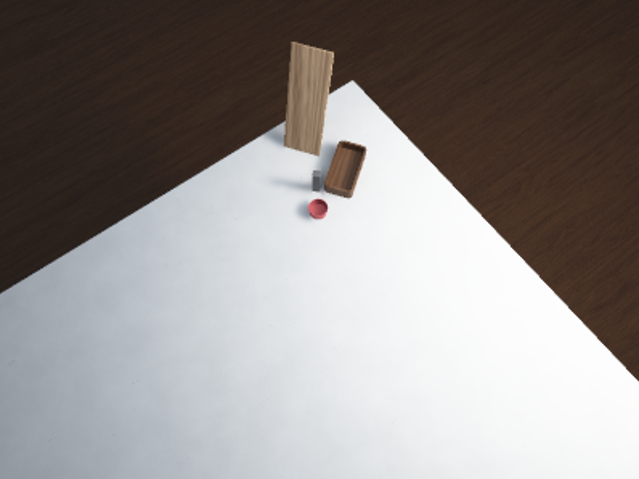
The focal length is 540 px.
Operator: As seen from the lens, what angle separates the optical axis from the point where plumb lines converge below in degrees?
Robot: 24
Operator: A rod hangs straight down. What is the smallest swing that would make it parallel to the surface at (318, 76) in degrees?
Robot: 19
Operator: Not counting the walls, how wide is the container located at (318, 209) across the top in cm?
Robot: 3.6
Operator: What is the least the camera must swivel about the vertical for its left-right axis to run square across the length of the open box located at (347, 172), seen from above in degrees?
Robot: 16
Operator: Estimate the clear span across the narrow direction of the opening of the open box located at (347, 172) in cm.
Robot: 5.1
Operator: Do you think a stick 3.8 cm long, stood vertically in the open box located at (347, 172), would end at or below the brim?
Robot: No.
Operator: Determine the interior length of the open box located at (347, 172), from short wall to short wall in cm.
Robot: 10.5
